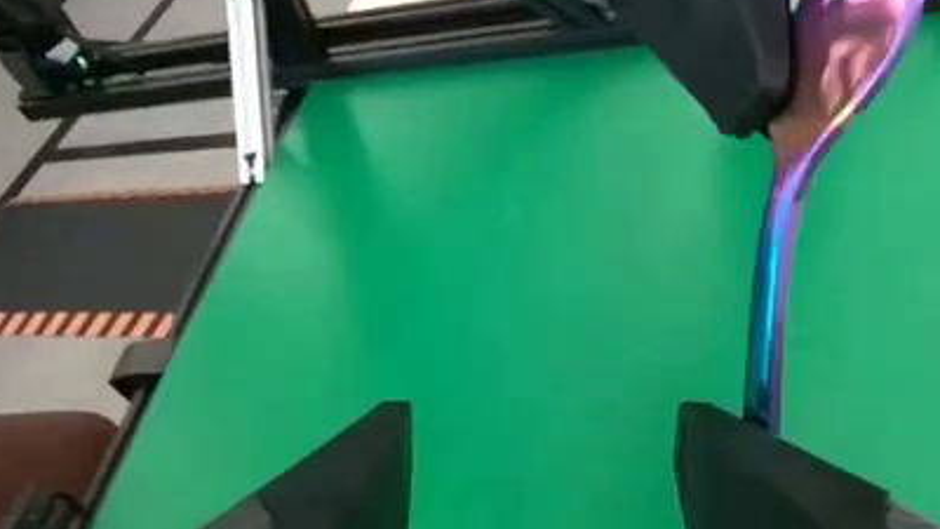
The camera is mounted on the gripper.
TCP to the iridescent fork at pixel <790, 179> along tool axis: 16 millimeters
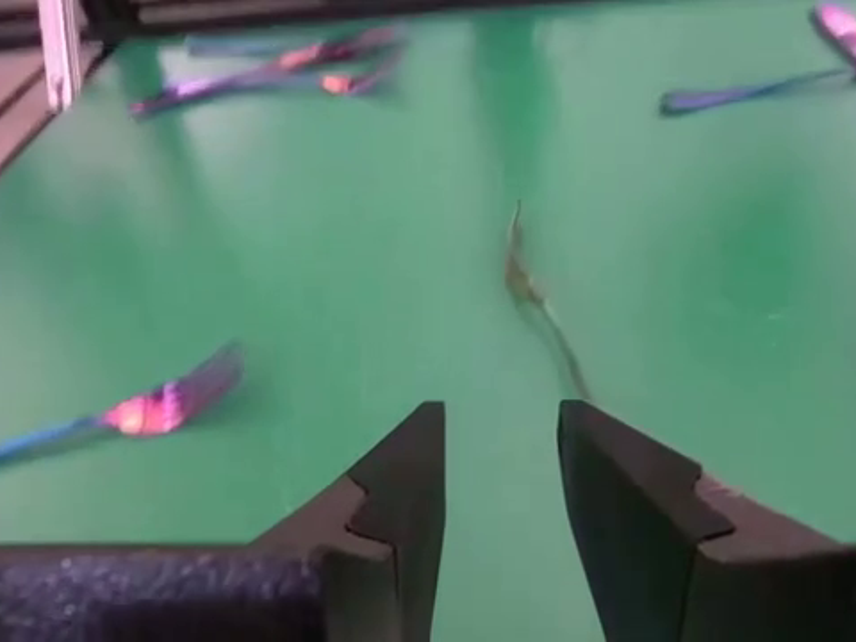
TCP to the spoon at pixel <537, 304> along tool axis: 174 millimeters
